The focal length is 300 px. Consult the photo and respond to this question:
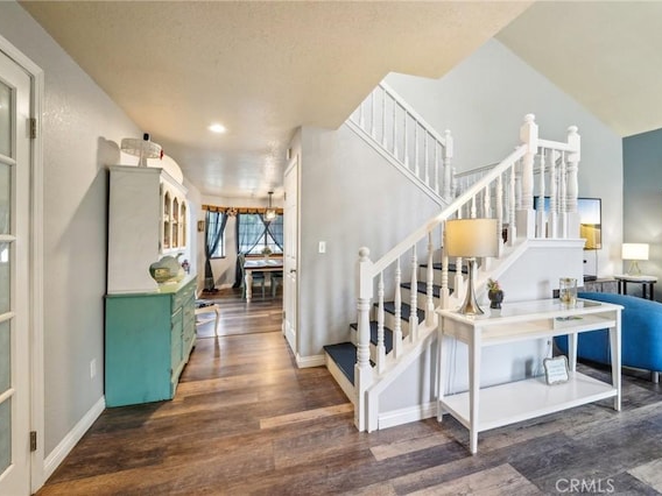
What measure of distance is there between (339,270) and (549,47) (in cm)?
529

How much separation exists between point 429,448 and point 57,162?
272cm

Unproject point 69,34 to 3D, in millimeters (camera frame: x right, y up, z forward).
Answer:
(-1379, 1130, 1647)

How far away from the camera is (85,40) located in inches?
66.5

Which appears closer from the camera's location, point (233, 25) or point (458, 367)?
point (233, 25)

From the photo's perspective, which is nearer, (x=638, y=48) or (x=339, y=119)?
(x=339, y=119)

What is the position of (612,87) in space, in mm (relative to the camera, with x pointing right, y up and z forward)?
(4724, 2686, 4931)

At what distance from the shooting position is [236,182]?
587cm

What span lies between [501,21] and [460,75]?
4.01 meters

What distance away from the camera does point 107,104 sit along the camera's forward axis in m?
2.33

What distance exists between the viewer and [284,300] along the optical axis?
4.04m

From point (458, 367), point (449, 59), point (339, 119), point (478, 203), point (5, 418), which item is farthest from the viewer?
point (478, 203)

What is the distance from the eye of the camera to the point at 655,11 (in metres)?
3.80

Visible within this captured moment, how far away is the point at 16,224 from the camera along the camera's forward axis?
1.45 meters

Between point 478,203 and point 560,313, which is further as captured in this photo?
point 478,203

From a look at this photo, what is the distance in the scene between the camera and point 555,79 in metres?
5.30

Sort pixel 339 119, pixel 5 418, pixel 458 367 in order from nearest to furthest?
pixel 5 418 → pixel 458 367 → pixel 339 119

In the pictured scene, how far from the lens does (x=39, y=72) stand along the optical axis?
1.57m

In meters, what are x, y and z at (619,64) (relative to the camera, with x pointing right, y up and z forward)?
(4.50, 2.86, 4.58)

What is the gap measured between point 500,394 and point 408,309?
943 mm

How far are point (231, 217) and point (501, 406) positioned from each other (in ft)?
24.1

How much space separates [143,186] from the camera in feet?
7.83

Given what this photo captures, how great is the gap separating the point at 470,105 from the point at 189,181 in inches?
200
